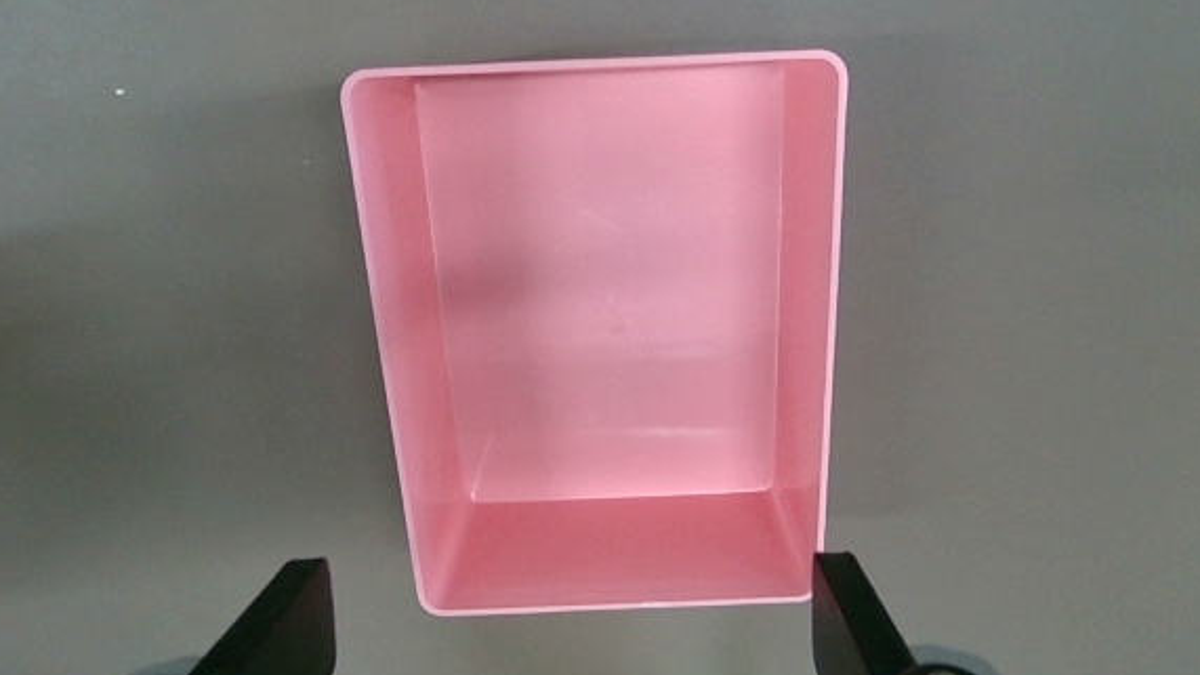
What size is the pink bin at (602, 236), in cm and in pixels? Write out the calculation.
Actual size ≈ 32.7 cm
Edges: (593, 61), (615, 606)
Apparent size = √((615 - 593)² + (606 - 61)²) = 545 px
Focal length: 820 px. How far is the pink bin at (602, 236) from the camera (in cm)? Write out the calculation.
Depth = focal length × actual size / apparent size = 820 × 32.7 / 545 = 49.2 cm
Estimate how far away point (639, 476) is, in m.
0.574
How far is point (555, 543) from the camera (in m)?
0.540
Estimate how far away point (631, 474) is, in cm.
57.3
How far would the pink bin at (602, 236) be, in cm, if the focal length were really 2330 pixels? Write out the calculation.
Depth = focal length × actual size / apparent size = 2330 × 32.7 / 545 = 139.8 cm
